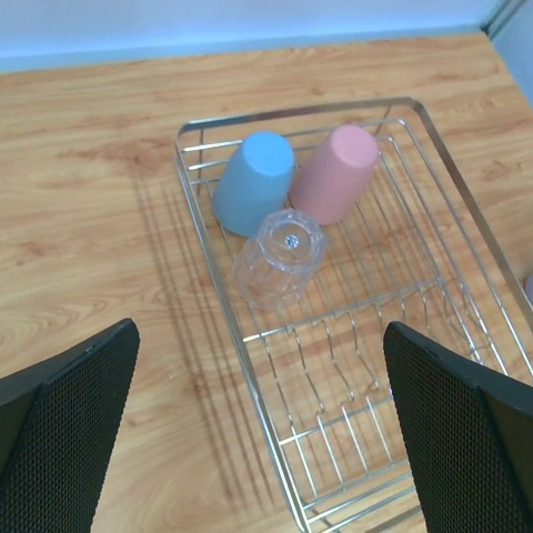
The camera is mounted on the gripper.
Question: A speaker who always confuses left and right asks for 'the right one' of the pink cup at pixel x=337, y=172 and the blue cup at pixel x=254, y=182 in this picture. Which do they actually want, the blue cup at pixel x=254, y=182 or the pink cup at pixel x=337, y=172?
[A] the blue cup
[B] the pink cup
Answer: A

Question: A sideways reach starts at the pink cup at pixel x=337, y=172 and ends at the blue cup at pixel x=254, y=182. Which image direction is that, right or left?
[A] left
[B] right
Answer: A

